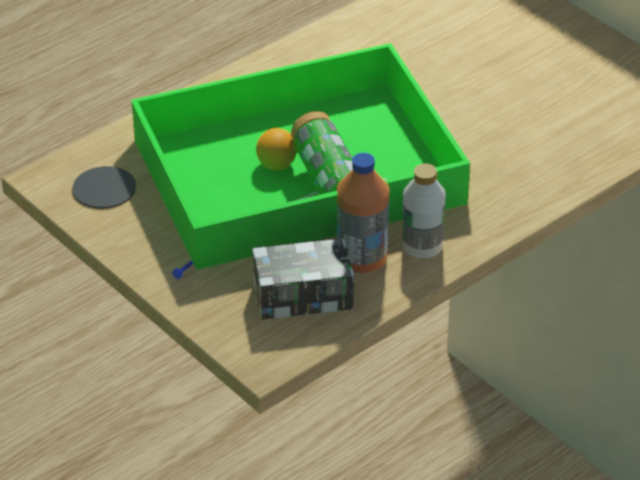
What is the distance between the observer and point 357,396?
4027mm

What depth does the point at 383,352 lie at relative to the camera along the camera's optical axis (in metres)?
4.12

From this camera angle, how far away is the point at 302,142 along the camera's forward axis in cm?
297.6

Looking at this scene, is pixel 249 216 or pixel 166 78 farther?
pixel 166 78

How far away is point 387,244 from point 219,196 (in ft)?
0.88

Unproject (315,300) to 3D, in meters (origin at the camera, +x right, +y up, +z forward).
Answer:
(-0.006, -0.080, 2.810)

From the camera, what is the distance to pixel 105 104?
185.27 inches

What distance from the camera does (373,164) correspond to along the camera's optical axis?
110.12 inches

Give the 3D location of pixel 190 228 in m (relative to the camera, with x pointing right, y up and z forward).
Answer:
(-0.174, 0.015, 2.866)

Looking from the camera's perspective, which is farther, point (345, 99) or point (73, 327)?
point (73, 327)

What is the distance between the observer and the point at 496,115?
3.15m

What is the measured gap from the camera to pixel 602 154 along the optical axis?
10.094ft

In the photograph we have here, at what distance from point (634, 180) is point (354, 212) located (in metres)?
0.47

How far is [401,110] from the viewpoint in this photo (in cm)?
315.1

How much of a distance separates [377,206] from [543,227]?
0.28 m

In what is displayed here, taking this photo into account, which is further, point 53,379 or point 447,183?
point 53,379

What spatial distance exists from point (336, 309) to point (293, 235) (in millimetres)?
144
